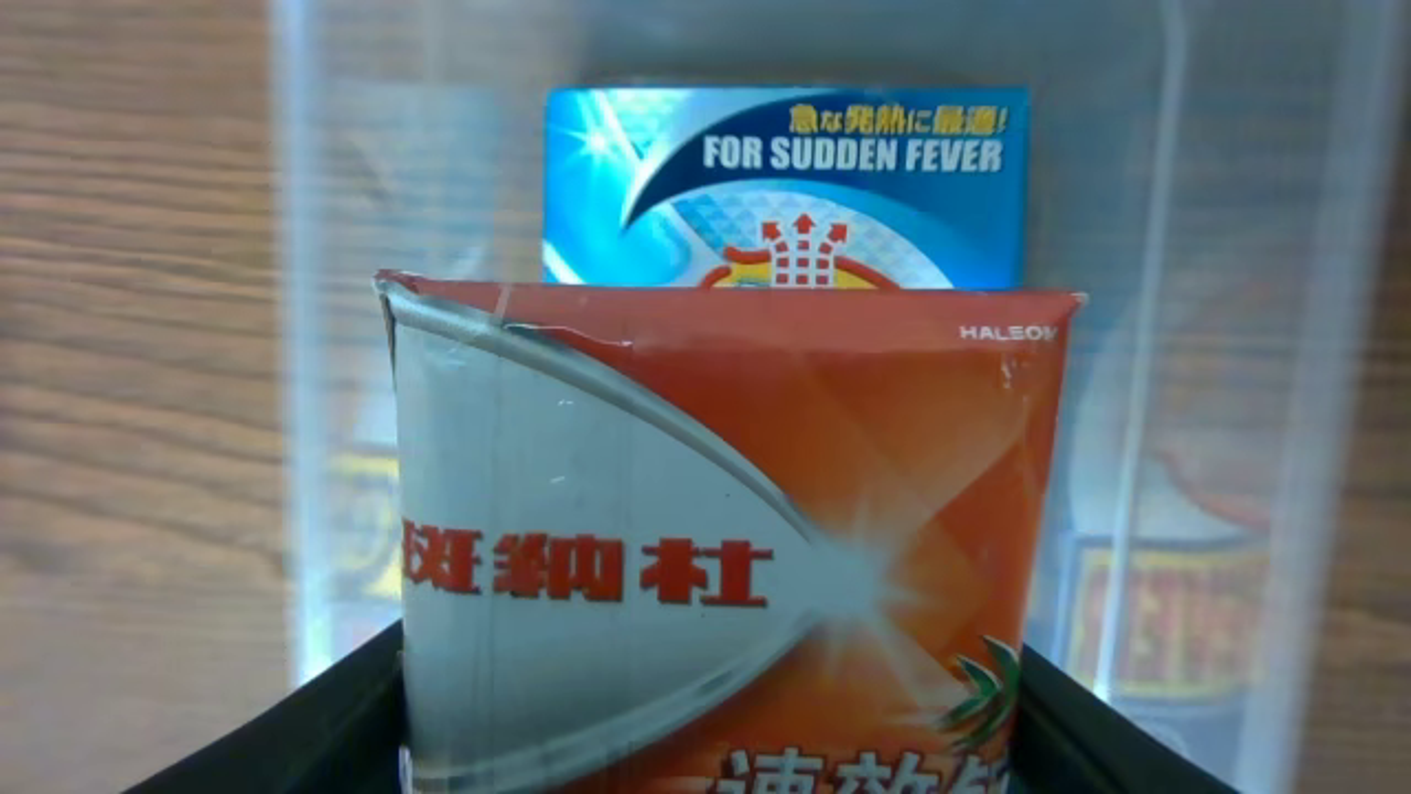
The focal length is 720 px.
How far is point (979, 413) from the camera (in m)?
0.063
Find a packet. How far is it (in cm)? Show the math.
Position in the image: (728, 473)
Edges: (405, 531), (1033, 550)
Apparent span = √((1033 − 405)² + (550 − 531)²) = 628 px
Actual span ≈ 5.8 cm
Depth = focal length × actual span ÷ apparent span = 720 × 5.8 ÷ 628 = 6.6 cm
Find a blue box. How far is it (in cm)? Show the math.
Position in the image: (830, 188)
Edges: (545, 188), (1024, 188)
Apparent span = 1024 − 545 = 479 px
Actual span ≈ 10.3 cm
Depth = focal length × actual span ÷ apparent span = 720 × 10.3 ÷ 479 = 15.5 cm
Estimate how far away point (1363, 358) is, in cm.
18.2
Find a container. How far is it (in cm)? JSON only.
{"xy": [1218, 106], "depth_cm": 17.7}
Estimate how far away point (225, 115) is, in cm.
19.2
